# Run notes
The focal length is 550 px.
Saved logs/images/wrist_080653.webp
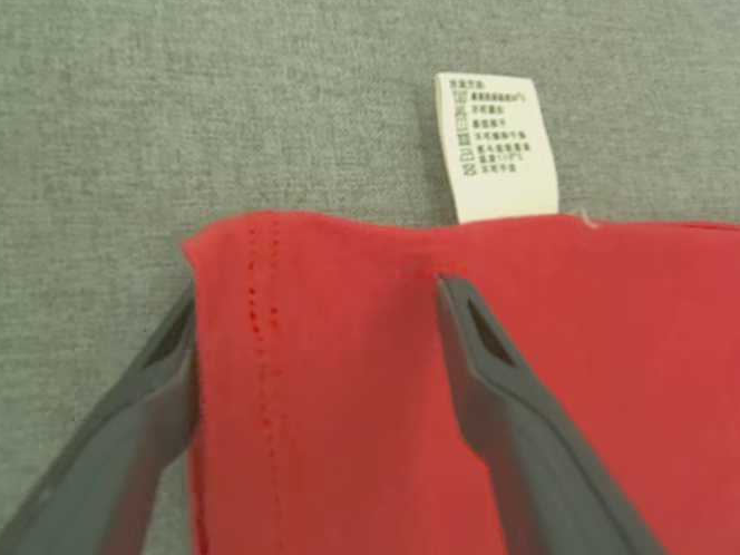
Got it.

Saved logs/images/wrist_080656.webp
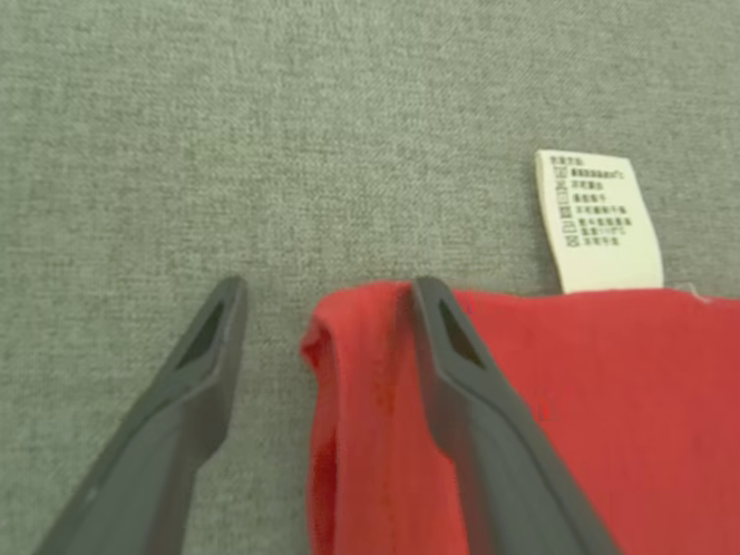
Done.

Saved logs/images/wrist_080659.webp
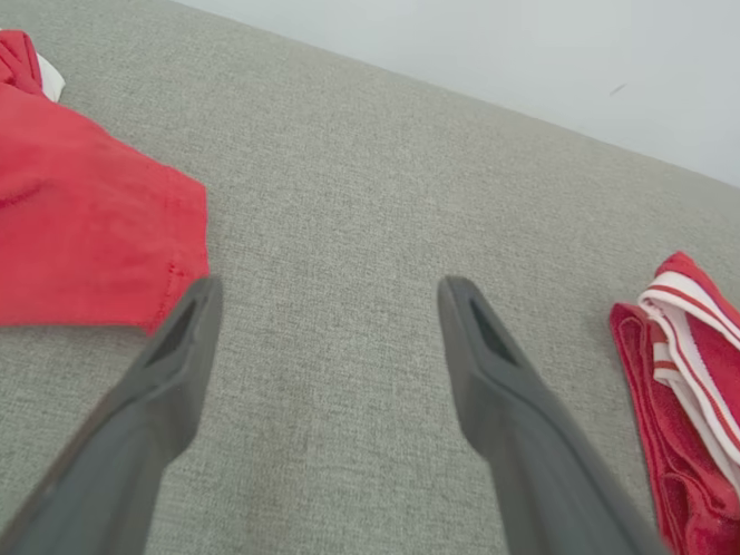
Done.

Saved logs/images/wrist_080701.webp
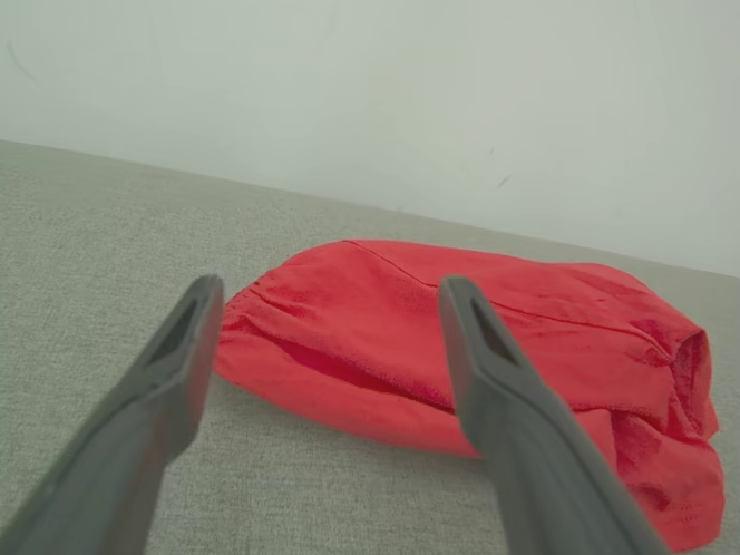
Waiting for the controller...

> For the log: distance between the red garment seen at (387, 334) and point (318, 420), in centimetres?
5.4
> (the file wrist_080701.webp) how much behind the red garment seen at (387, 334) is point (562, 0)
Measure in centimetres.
31.7
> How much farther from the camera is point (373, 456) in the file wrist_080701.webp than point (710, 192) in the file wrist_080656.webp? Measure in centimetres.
12.7
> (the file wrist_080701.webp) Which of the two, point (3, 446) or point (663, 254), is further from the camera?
point (663, 254)
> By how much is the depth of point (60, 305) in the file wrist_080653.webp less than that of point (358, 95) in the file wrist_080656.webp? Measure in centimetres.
2.0
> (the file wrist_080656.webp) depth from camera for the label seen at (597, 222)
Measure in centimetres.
11.8
